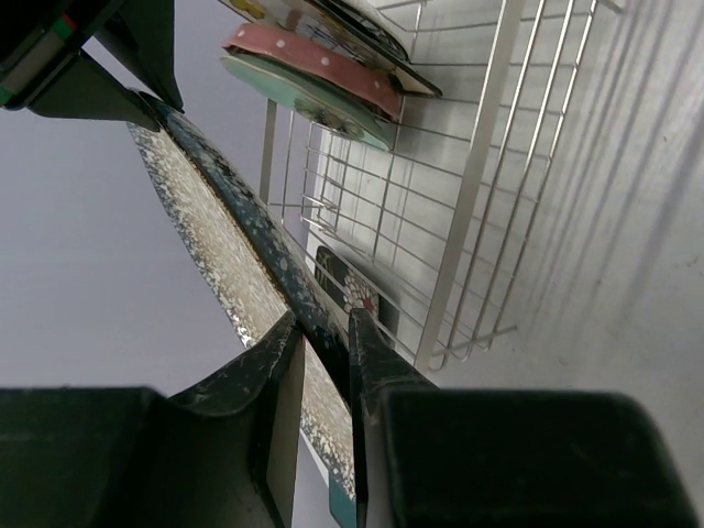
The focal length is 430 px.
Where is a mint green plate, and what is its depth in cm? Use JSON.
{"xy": [345, 118], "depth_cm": 41.3}
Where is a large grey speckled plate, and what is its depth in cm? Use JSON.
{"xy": [218, 246], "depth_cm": 23.4}
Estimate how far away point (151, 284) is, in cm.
67.2
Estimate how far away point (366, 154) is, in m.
0.56
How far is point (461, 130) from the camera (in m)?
0.41
